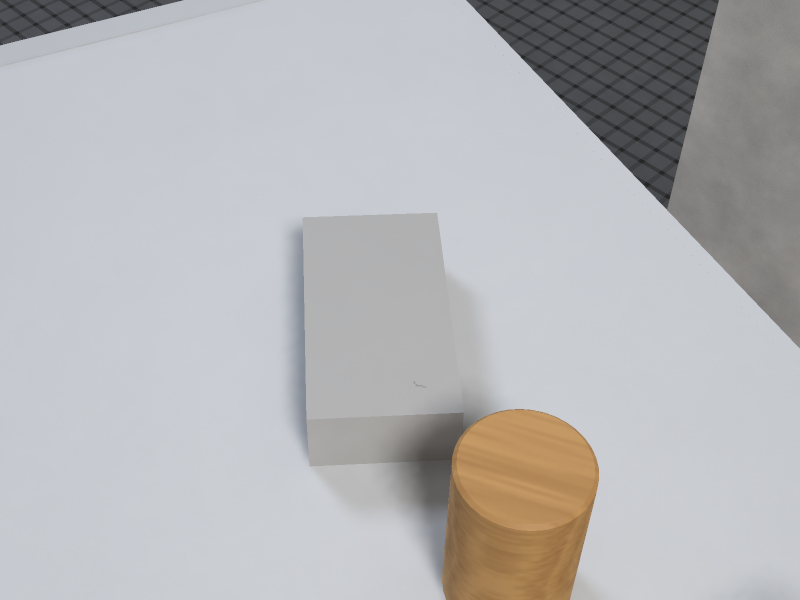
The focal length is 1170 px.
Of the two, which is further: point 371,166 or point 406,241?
point 371,166

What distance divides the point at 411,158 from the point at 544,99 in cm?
4.4

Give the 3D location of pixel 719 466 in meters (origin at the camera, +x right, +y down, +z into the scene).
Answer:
(0.064, 0.034, 0.237)

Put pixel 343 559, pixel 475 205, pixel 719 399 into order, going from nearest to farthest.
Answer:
pixel 343 559
pixel 719 399
pixel 475 205

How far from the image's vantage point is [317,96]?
1.043ft

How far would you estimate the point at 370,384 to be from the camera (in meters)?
0.23

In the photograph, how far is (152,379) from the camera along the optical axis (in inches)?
9.83

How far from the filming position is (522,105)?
1.039 feet

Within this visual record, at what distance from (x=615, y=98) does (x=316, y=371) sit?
209.5 centimetres

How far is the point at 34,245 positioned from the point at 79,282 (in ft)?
0.06

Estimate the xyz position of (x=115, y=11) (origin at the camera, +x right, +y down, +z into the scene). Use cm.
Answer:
(-58.5, -59.3, 241.4)

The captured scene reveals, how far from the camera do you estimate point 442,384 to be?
230 millimetres

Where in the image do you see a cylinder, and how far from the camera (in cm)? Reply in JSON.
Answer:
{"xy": [518, 508], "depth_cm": 18.5}

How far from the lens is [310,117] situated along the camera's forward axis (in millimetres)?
312

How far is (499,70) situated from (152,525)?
0.545 feet

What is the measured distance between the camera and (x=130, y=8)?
2423 mm

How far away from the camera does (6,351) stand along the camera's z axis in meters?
0.25
